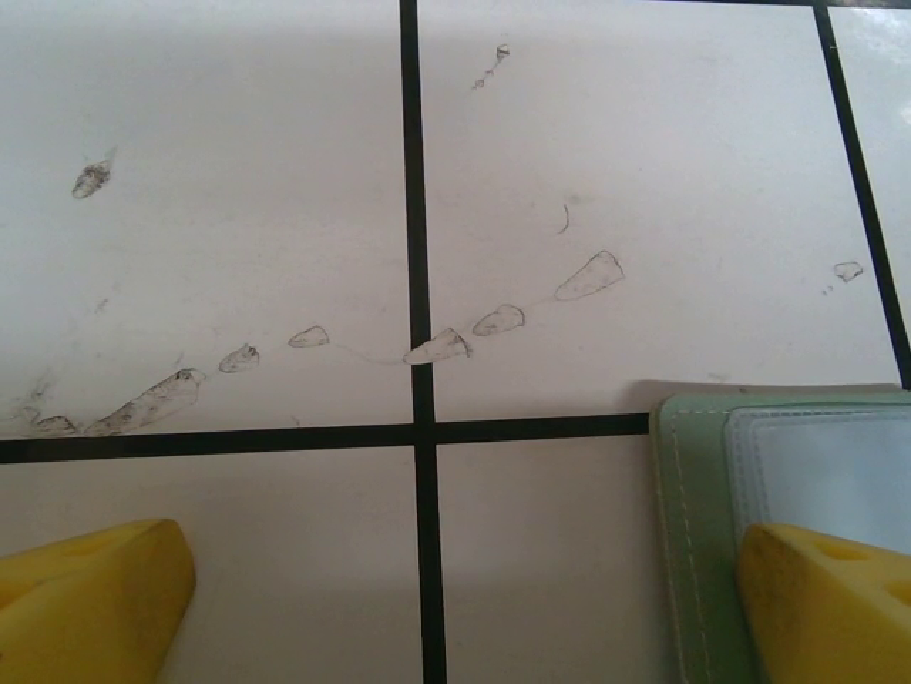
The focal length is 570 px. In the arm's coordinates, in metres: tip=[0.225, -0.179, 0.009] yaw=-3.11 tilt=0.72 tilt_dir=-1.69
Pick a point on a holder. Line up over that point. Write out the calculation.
Holder: at (698, 499)
Going straight down, the gripper lands at: (457, 547)
Gap right in the image ≈ 0.045 m
Gap up in the image ≈ 0.008 m
Image right, in the arm's axes = (cos(yaw), sin(yaw)) = (cos(-3.11), sin(-3.11)) = (-1.000, -0.032)
Image up, in the arm's axes = (-sin(yaw), cos(yaw)) = (0.032, -1.000)
Move = gap right * image right + gap up * image up = 0.045 * (-1.000, -0.032) + 0.008 * (0.032, -1.000) = (-0.045, -0.009) m
New position = tip + move = (0.225, -0.179) + (-0.045, -0.009) = (0.180, -0.188) m
Length of the move = sqrt((-0.045)^2 + (-0.009)^2) = 0.046 m
Already lined up (within 0.02 m)? 0.046 >= 0.02, so no
